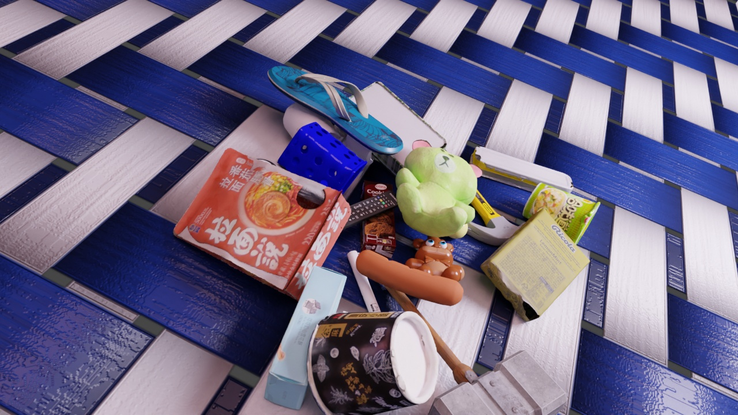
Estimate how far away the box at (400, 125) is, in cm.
101.9
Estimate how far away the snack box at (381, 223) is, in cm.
89.1
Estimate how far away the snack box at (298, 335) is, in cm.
69.3
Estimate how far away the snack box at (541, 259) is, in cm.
87.6
